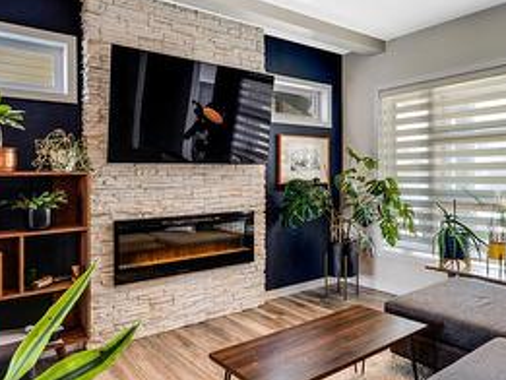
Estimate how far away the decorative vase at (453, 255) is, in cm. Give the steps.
Edges: (455, 237), (456, 269)
Real size: about 27.9 cm
Size in pixels = sqrt((456 - 455)^2 + (269 - 237)^2) = 32 px
Focal length: about 400 px
Depth = focal length * real size / size in pixels = 400 * 27.9 / 32 = 348.8 cm
